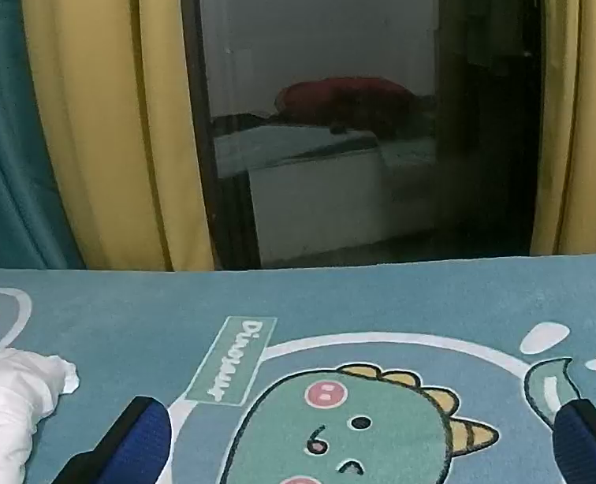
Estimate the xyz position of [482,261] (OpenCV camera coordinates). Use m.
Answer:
(0.233, 0.023, 0.583)

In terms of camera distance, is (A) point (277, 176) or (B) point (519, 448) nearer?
(B) point (519, 448)

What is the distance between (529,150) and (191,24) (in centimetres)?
75.8

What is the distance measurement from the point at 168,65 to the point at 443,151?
0.78 m

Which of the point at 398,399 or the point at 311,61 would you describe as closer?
the point at 398,399

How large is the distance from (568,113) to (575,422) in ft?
2.87

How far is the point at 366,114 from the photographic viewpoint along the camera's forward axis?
42.68 inches

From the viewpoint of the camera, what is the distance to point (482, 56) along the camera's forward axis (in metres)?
1.05

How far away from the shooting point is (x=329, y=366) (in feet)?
1.45

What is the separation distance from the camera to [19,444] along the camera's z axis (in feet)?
1.06

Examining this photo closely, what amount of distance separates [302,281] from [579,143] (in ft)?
1.93

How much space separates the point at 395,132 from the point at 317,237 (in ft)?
1.03

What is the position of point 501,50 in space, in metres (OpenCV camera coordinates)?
(0.458, -0.455, 0.989)

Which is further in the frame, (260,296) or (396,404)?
(260,296)

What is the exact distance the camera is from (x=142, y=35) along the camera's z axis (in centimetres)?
60.0

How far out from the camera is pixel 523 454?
0.30m

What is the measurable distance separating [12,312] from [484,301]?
63.2 cm

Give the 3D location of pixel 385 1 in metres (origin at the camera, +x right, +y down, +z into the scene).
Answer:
(0.185, -0.560, 1.009)

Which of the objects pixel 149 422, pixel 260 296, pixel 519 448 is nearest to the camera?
pixel 149 422

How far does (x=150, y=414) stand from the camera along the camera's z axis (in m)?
0.10

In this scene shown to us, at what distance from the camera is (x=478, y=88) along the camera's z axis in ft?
3.60

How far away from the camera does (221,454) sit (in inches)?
13.80

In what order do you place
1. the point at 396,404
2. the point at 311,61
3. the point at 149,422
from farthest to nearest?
the point at 311,61
the point at 396,404
the point at 149,422
